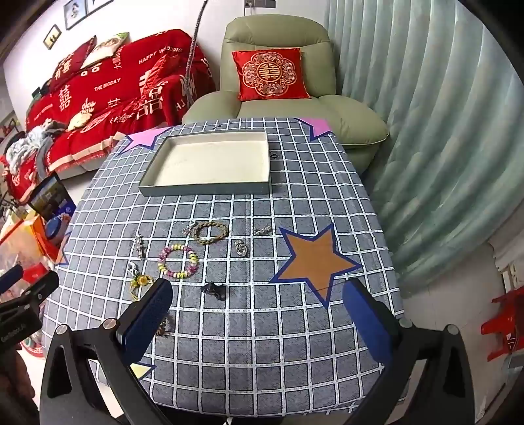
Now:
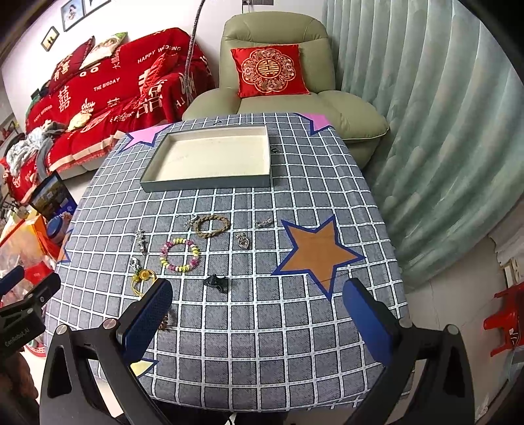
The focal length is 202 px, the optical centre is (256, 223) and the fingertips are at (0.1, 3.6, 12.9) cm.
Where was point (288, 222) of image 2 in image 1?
[286, 229]
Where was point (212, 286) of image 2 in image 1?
[210, 293]
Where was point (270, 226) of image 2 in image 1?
[268, 234]
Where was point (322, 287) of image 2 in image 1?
[319, 295]
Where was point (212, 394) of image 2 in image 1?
[209, 399]
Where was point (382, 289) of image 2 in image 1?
[379, 297]
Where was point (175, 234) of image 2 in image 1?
[173, 240]
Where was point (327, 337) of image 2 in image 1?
[323, 345]
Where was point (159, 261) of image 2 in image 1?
[157, 266]
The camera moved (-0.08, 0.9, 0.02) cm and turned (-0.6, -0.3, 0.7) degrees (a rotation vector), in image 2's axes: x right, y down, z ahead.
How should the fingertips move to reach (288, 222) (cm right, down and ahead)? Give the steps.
Same point in image 1: (286, 229)
Lens distortion: small
With the camera's turn undone = (286, 229) rotated by (0.6, 0.3, -0.7) degrees = (287, 227)
Parallax in y = 227 − 222 = 5 px, too small to triangulate
Depth by eye ≈ 36.0 cm
Right of the camera = (x − centre x) × depth ÷ focal length = (288 − 256) × 36.0 ÷ 202 = 5.7 cm
Down from the camera = (y − centre y) × depth ÷ focal length = (222 − 223) × 36.0 ÷ 202 = -0.2 cm
Offset = (right, down, depth) − fingertips = (5.7, -0.2, 36.0) − (0.1, 3.6, 12.9) = (5.6, -3.8, 23.1) cm
If I closed now, would that point be between the fingertips? no
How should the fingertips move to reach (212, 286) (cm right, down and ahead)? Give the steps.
Same point in image 1: (210, 293)
Lens distortion: small
With the camera's turn undone = (210, 293) rotated by (0.6, 0.3, -0.7) degrees = (212, 291)
Parallax in y = 291 − 286 = 5 px, too small to triangulate
Depth by eye ≈ 29.4 cm
Right of the camera ≈ -6.8 cm
Down from the camera ≈ 9.6 cm
Offset = (right, down, depth) − fingertips = (-6.8, 9.6, 29.4) − (0.1, 3.6, 12.9) = (-6.9, 6.0, 16.5) cm
If I closed now, would that point be between the fingertips? no
